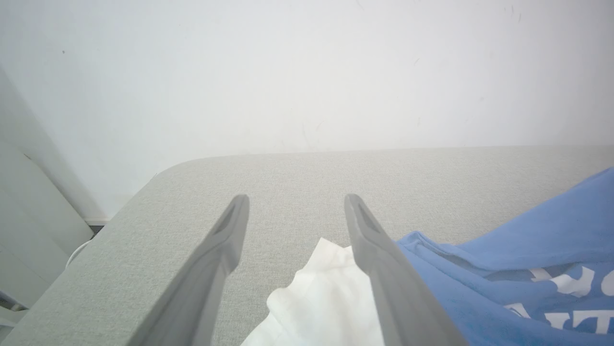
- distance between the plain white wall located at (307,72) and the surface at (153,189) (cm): 37.5
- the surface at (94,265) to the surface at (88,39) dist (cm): 52.0
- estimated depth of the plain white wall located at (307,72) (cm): 51.3
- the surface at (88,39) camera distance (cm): 50.3
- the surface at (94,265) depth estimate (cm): 27.1
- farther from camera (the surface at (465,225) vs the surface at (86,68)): surface at (86,68)
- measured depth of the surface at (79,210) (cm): 83.3
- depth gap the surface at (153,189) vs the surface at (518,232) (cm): 18.8
